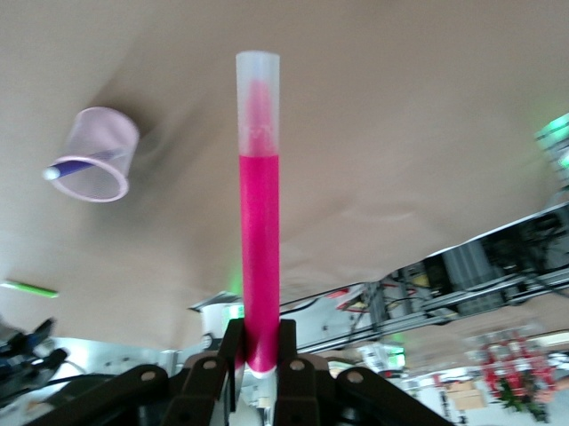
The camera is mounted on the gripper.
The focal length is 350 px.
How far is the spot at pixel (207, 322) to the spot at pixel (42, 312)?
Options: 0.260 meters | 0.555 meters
0.555 meters
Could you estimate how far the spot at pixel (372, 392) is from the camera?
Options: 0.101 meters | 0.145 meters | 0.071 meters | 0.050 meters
0.101 meters
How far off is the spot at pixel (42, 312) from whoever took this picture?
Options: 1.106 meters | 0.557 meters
1.106 meters
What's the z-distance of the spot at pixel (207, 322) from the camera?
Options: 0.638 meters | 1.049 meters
1.049 meters
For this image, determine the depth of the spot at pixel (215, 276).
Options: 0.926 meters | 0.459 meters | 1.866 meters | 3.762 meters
0.926 meters
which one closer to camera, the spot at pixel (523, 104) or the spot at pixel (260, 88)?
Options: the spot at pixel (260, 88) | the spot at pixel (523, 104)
the spot at pixel (260, 88)
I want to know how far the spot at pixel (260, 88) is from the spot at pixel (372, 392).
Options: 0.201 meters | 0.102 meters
0.102 meters
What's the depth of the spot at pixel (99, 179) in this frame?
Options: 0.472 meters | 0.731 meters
0.472 meters
